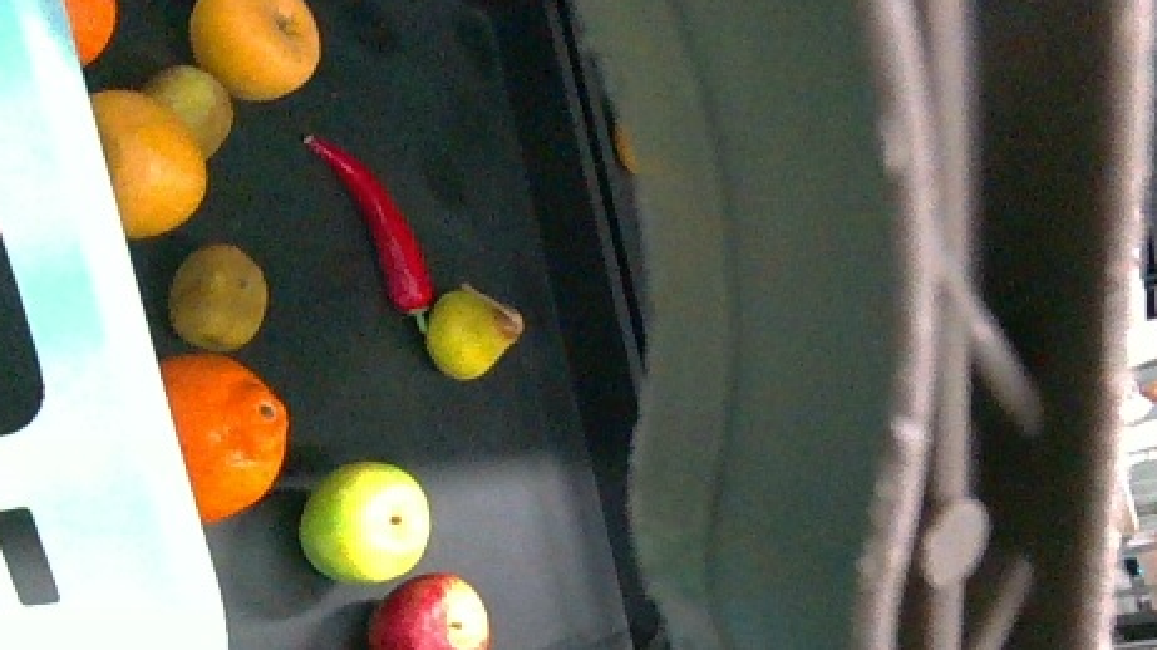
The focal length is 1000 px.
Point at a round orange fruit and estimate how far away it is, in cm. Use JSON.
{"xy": [232, 425], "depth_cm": 53.4}
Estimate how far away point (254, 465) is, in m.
0.55
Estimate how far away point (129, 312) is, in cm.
19.9
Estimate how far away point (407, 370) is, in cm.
77.2
